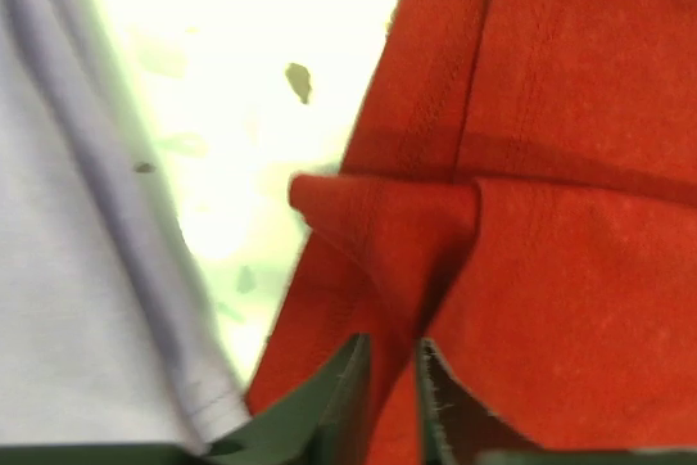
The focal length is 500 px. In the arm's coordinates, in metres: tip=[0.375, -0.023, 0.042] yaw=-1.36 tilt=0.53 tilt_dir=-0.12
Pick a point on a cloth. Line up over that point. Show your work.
Cloth: pixel (574, 197)
Where the gripper would land: (382, 315)
Gap right in the picture ≈ 0.062 m
Gap up in the picture ≈ 0.039 m
Picture right, in the arm's axes = (cos(yaw), sin(yaw)) = (cos(-1.36), sin(-1.36)) = (0.209, -0.978)
Picture up, in the arm's axes = (-sin(yaw), cos(yaw)) = (0.978, 0.209)
Move = gap right × picture right + gap up × picture up = 0.062 × (0.209, -0.978) + 0.039 × (0.978, 0.209) = (0.051, -0.052) m
New position = tip + move = (0.375, -0.023) + (0.051, -0.052) = (0.426, -0.075) m
Length of the move = √(0.051² + (-0.052)²) = 0.073 m
Already lined up (within 0.02 m)? 0.073 ≥ 0.02, so no
